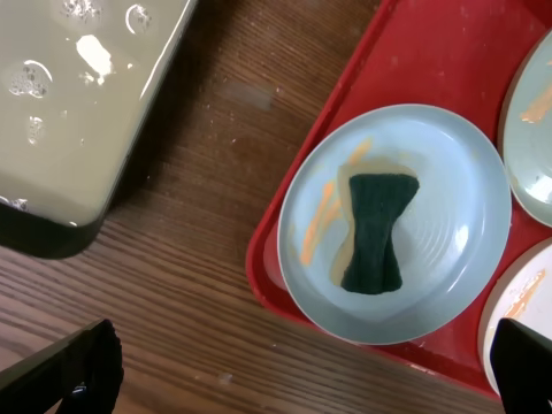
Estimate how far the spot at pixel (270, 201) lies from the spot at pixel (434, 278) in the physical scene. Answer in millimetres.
approximately 151 millimetres
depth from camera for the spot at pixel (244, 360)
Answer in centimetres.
approximately 29.7 centimetres
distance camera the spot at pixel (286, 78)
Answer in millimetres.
approximately 248 millimetres
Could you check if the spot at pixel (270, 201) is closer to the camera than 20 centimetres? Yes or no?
no
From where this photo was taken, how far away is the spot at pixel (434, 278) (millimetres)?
approximately 298 millimetres
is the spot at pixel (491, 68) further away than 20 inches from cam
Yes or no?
no
